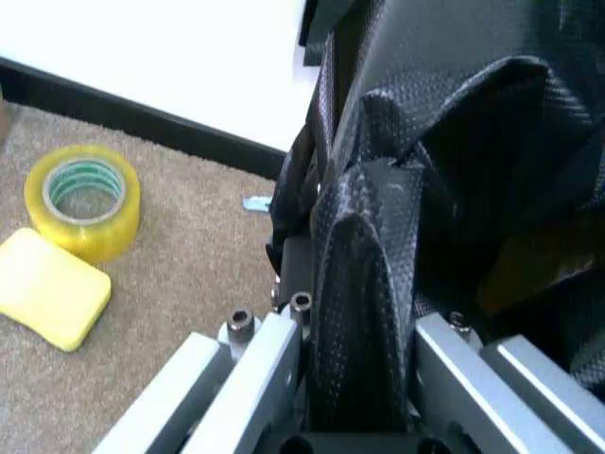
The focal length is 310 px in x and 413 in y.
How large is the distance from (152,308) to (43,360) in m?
0.111

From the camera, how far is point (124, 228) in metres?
0.390

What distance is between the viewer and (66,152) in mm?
394

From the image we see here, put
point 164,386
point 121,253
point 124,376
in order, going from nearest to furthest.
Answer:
point 164,386
point 124,376
point 121,253

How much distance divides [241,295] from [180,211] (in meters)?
0.138

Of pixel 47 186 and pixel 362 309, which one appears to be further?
pixel 47 186

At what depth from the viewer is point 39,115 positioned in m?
0.445

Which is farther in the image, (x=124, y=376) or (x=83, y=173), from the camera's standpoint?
(x=83, y=173)

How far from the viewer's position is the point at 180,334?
0.384 m

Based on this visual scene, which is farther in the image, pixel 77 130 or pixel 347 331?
pixel 77 130

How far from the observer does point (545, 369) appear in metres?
0.071

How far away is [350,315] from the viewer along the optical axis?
0.083m

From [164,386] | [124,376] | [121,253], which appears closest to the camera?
[164,386]

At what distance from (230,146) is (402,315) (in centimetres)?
48.1

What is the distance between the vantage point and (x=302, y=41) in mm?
404

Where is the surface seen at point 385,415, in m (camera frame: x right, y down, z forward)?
(0.023, 0.038, 0.083)

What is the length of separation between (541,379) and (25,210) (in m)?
0.505

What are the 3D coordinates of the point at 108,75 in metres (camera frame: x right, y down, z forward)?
(-0.277, -0.166, 0.436)

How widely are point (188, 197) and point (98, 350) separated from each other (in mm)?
206

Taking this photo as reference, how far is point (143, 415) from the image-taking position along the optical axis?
6.3cm

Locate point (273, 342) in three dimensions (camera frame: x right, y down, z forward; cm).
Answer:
(-0.7, 2.3, 8.2)

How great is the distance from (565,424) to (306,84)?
45.8cm

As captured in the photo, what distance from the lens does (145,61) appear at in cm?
42.9
